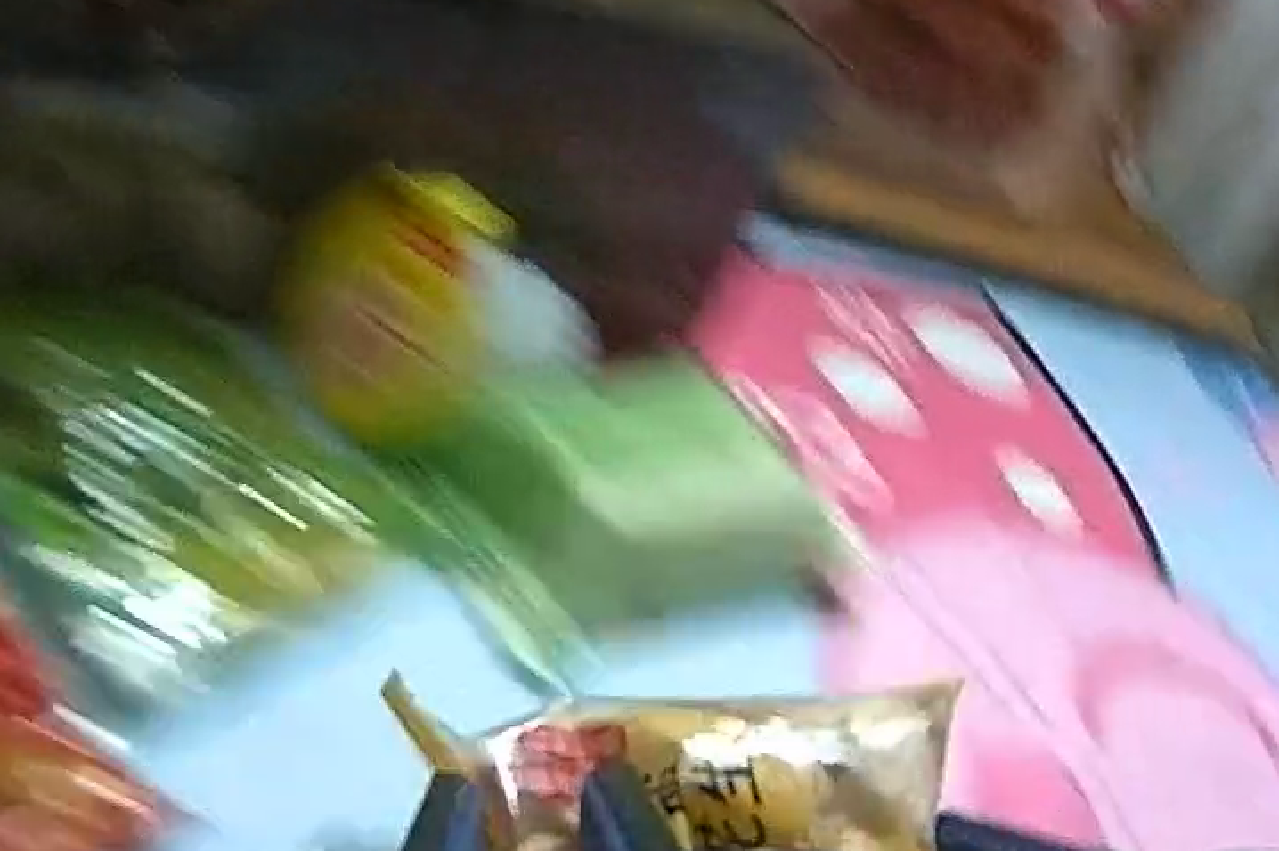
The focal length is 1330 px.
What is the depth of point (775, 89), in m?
0.275
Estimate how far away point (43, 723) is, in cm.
16.5
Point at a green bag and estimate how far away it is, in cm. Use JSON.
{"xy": [150, 485], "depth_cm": 20.5}
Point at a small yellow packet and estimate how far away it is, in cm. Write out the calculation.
Position in the image: (401, 285)
Opposite edges: (363, 443), (414, 172)
Size in the image = sqrt((414 - 363)^2 + (443 - 172)^2) = 276 px
Physical size ≈ 5.2 cm
Depth = focal length * physical size / size in the image = 1330 * 5.2 / 276 = 25.1 cm
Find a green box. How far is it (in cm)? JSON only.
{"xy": [667, 499], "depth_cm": 23.6}
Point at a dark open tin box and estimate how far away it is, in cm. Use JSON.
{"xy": [164, 113], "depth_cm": 21.9}
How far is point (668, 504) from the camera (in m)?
0.235
